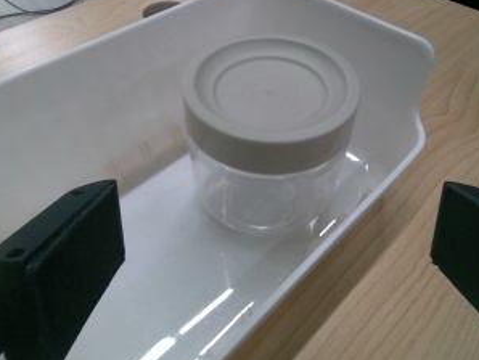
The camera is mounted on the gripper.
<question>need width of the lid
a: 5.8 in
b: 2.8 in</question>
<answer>b: 2.8 in</answer>
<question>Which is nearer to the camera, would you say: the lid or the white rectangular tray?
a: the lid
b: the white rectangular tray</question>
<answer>a: the lid</answer>
